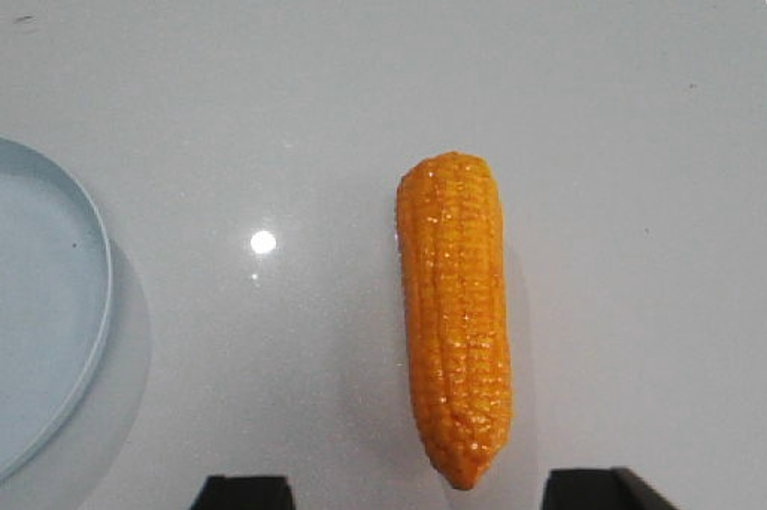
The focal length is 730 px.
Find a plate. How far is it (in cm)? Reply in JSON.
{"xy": [20, 249], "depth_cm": 34.0}
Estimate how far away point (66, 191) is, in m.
0.344
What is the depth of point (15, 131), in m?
0.370
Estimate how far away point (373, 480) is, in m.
0.291
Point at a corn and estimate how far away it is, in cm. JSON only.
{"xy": [446, 197], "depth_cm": 28.7}
